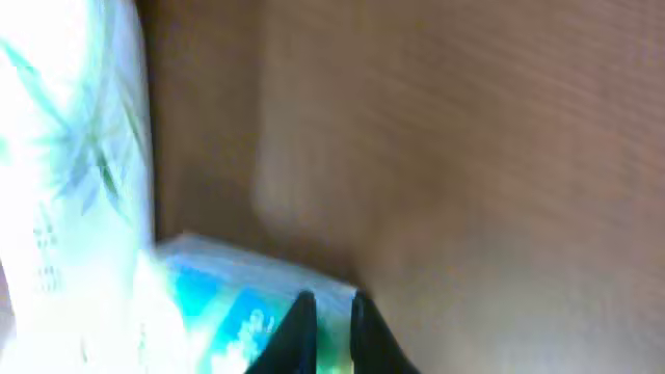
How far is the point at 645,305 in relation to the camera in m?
0.09

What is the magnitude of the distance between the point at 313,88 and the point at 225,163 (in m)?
0.04

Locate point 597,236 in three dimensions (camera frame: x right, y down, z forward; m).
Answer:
(0.074, 0.014, 0.092)

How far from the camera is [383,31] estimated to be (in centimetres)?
10.1

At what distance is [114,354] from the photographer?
11.3 centimetres

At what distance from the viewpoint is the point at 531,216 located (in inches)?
3.77

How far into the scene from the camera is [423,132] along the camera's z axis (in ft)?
0.33

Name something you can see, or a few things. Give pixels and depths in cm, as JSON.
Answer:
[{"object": "tube", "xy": [72, 187], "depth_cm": 9.8}]

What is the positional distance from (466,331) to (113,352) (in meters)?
0.12

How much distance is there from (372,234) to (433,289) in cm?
2.6

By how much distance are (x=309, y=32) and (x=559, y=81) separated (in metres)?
0.07

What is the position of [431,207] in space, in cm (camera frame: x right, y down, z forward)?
(3.1, 0.7, 10.3)

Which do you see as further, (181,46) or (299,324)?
(181,46)

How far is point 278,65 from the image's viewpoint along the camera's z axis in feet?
0.37

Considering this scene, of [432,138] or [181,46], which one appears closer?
[432,138]

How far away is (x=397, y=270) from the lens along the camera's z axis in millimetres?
108

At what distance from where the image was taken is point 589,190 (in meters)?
0.09

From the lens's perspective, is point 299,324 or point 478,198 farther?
point 478,198
